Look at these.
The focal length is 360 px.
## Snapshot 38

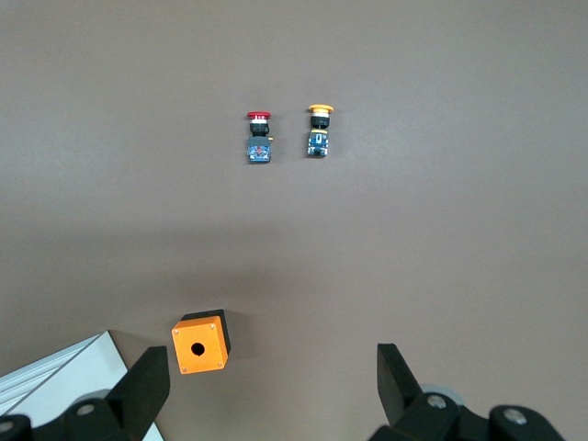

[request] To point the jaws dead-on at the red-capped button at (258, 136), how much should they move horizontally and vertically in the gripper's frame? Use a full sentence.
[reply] Depth aside, aligning with the red-capped button at (258, 136) needs a move of 1.7 inches to the left and 5.8 inches up.
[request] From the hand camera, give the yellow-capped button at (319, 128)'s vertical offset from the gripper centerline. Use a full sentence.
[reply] Measured in the wrist cam image, the yellow-capped button at (319, 128)'s vertical distance from the end effector's aim line is 6.2 inches up.
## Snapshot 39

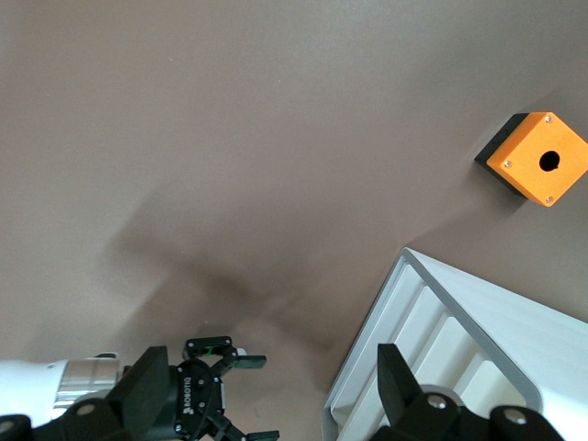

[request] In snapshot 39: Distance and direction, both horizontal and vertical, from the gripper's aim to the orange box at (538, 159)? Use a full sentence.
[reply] To center the orange box at (538, 159) on the tool axis, the gripper moves 10.7 inches to the right and 4.0 inches up.
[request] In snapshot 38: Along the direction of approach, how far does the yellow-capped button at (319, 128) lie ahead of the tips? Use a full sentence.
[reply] Counting only the direction the gripper points, the yellow-capped button at (319, 128) is ahead of the jaw tips by 16.3 inches.
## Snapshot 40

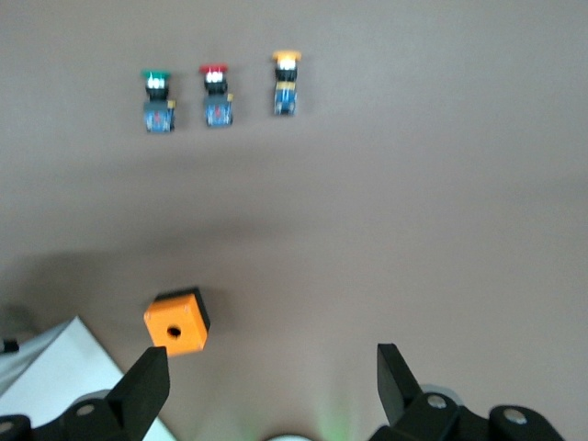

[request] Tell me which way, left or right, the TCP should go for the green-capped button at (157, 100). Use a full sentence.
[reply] The side of the gripper that the green-capped button at (157, 100) is on is the left.
